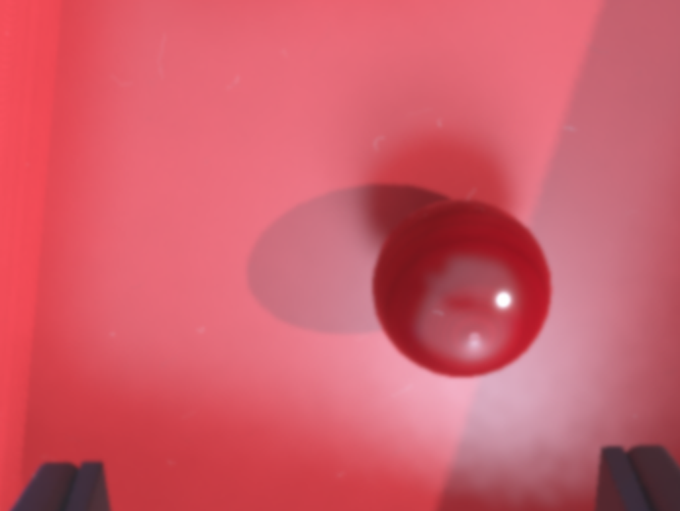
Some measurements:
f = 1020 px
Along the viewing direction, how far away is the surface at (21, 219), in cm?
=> 21.2
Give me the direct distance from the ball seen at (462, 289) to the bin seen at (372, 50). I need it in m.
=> 0.056
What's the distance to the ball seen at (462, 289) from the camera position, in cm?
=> 20.8
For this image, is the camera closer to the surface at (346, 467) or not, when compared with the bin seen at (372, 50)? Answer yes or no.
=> no
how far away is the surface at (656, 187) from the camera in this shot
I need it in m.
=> 0.240
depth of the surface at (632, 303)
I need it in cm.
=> 25.5
